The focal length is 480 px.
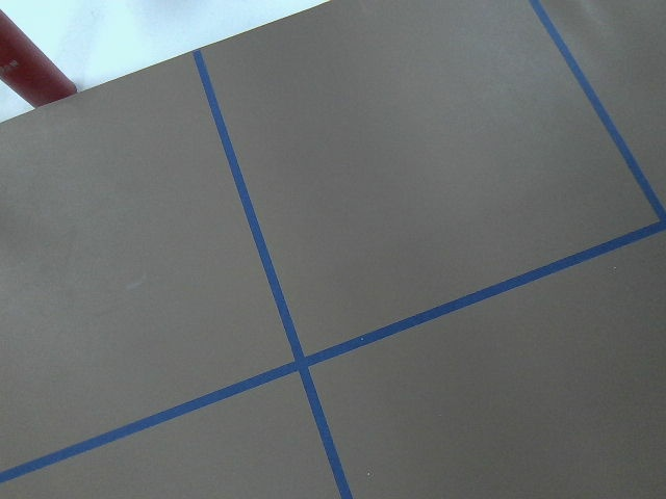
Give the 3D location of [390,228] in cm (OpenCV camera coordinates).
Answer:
(6.1, -2.6, 51.5)

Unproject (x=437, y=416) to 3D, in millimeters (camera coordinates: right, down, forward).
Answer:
(100, 158, 465)

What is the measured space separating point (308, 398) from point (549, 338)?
0.802 feet

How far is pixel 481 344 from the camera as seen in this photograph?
0.478m

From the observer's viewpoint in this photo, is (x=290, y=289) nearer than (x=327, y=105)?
Yes

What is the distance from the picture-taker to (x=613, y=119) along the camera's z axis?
52.8cm

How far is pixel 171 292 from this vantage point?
515 millimetres

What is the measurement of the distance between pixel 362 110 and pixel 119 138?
286 millimetres

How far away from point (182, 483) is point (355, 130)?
1.337ft

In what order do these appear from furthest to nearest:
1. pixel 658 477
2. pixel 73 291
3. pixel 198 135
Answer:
pixel 198 135 > pixel 73 291 > pixel 658 477

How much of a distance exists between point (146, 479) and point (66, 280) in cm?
22.7

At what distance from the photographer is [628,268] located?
486 mm

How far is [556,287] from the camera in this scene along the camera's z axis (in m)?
0.487

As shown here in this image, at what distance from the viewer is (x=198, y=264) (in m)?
0.520

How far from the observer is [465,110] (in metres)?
0.543

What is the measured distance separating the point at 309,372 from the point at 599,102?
43.1 centimetres

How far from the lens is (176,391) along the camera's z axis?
0.488 m

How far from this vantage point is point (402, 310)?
49.2 cm

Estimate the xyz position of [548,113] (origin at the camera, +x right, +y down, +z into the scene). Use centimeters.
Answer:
(23.8, -15.3, 53.5)

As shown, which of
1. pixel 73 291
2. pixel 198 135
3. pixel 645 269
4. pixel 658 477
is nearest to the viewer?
pixel 658 477

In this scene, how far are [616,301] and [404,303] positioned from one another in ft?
0.686

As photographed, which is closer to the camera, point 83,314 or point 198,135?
point 83,314

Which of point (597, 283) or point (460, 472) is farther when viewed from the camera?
point (597, 283)
